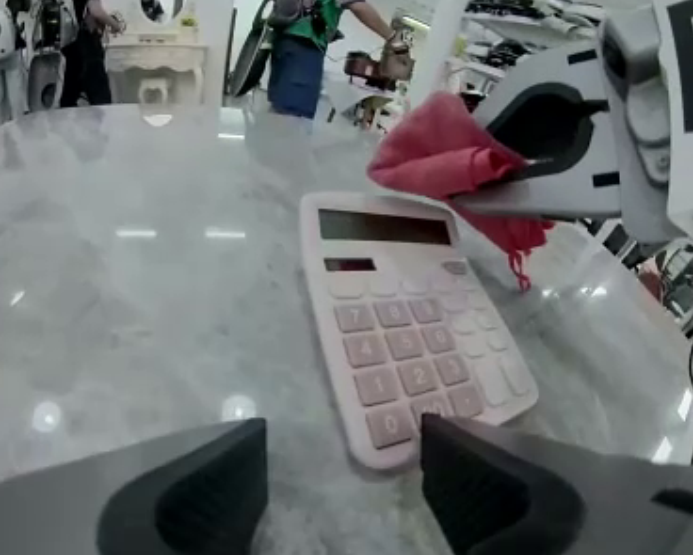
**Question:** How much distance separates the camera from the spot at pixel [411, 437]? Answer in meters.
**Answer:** Close to 0.103 m.

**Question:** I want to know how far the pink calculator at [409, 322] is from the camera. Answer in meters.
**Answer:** Roughly 0.140 m from the viewpoint.

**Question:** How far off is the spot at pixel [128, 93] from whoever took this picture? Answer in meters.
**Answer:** It's roughly 2.042 m from the lens.

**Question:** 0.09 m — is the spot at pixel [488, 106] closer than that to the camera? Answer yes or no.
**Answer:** No.

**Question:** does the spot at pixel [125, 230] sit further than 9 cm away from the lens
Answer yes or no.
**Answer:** Yes.

